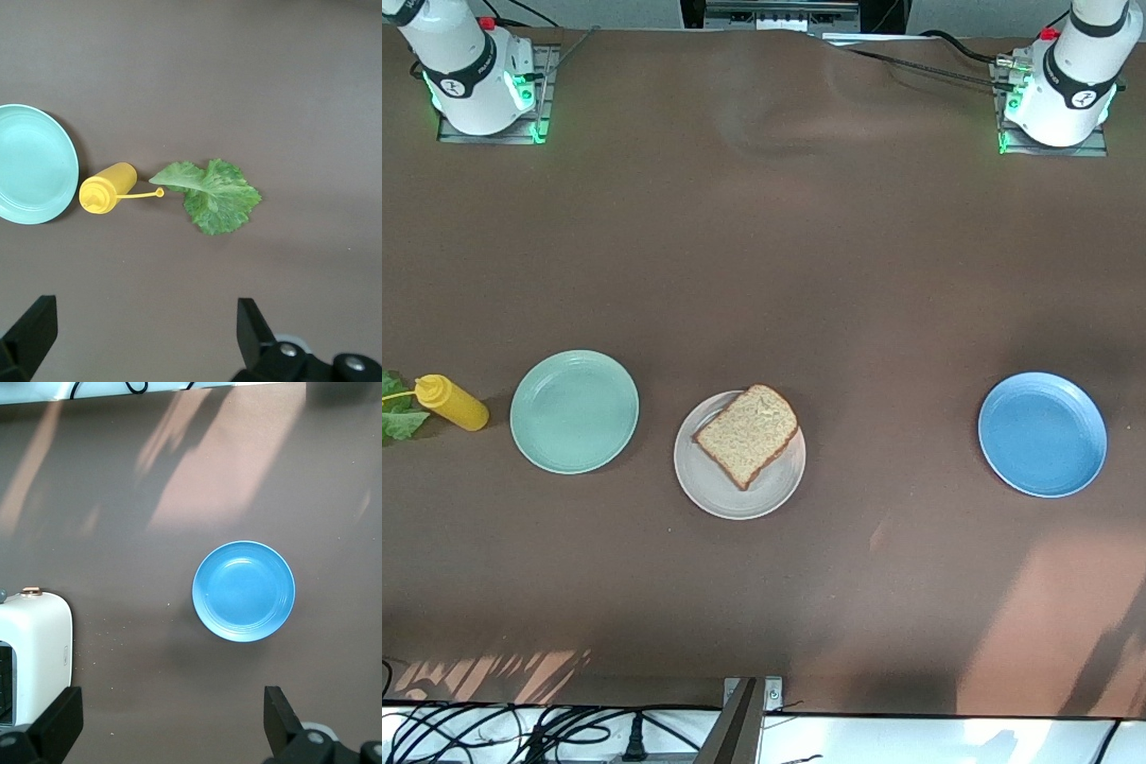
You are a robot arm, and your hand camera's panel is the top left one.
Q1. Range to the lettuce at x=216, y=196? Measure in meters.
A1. 0.487

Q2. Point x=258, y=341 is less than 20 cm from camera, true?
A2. yes

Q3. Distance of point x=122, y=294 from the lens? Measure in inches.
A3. 21.9

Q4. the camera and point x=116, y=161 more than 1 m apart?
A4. no

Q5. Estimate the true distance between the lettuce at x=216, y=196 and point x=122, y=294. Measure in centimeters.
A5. 25.5

